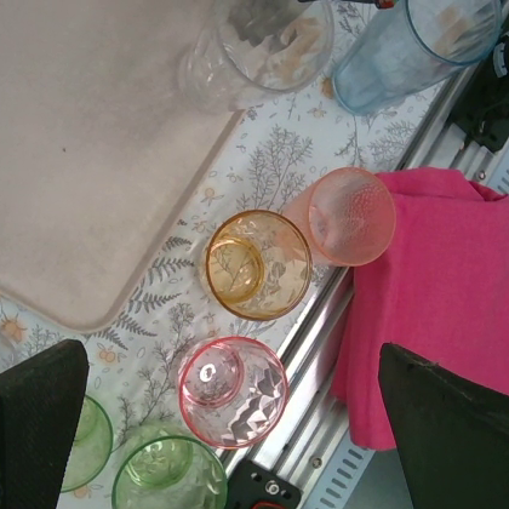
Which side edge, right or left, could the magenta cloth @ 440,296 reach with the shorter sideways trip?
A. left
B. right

B

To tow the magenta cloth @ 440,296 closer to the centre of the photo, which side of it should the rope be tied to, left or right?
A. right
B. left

B

